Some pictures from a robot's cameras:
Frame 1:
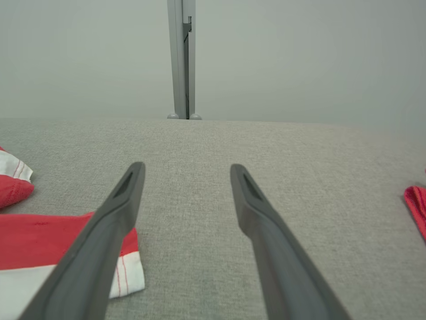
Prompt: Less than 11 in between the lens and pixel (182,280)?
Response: Yes.

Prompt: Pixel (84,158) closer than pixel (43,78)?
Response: Yes.

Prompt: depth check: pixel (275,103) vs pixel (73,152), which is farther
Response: pixel (275,103)

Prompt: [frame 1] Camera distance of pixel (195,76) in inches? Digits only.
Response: 24.3

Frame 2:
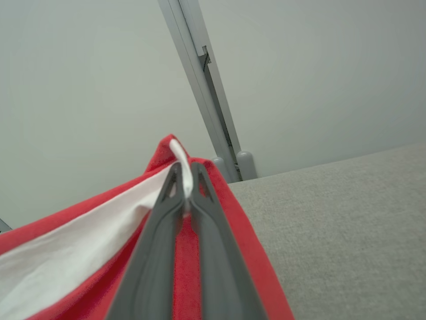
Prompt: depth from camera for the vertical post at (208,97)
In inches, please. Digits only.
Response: 20.3

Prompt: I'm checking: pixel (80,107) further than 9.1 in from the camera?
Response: Yes.

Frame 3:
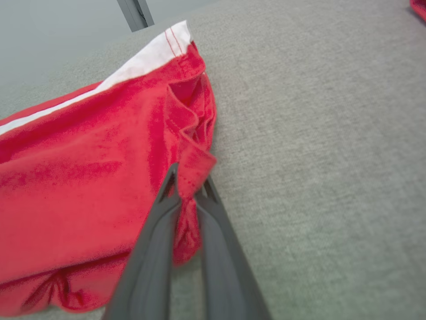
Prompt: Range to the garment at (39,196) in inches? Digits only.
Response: 4.6

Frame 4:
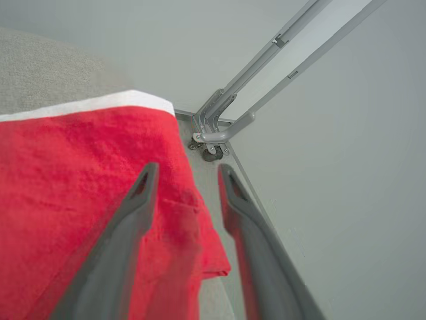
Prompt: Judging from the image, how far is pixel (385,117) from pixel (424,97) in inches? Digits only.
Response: 3.4

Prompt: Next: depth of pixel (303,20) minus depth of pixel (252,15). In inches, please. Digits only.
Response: 4.1

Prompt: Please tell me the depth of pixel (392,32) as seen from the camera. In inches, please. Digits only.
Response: 23.4

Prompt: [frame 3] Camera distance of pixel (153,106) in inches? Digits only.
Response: 5.4

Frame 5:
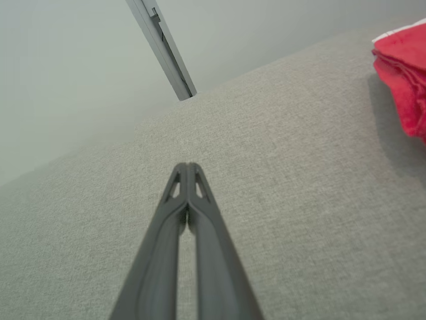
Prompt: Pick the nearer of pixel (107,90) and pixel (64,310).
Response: pixel (64,310)

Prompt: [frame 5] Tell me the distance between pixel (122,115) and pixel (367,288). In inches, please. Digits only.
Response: 29.4

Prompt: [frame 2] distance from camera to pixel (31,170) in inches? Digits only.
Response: 25.4

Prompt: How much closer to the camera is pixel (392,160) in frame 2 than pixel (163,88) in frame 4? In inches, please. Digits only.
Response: 19.1

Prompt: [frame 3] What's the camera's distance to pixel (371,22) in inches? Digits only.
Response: 6.8

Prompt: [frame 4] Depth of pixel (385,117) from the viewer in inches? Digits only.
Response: 24.0

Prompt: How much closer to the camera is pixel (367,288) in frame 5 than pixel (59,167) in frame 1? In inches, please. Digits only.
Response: 4.7

